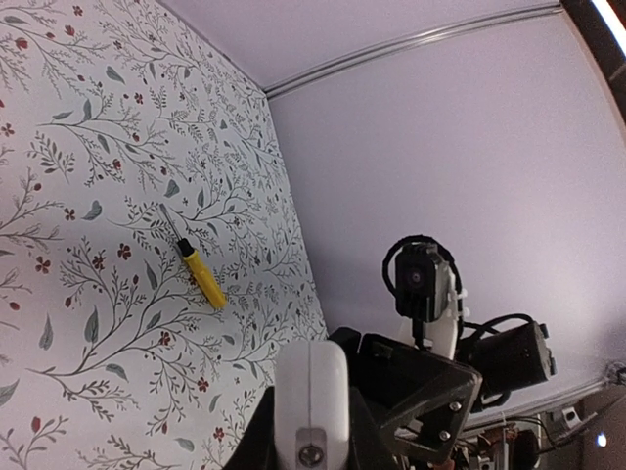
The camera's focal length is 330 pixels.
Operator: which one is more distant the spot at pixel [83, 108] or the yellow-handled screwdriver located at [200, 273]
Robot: yellow-handled screwdriver located at [200, 273]
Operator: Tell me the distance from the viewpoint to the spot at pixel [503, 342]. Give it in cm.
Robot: 24.1
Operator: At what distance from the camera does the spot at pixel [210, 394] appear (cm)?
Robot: 33.9
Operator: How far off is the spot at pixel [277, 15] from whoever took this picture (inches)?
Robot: 23.8
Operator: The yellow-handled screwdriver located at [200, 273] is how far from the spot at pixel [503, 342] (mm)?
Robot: 326
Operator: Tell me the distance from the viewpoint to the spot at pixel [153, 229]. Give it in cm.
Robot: 33.6
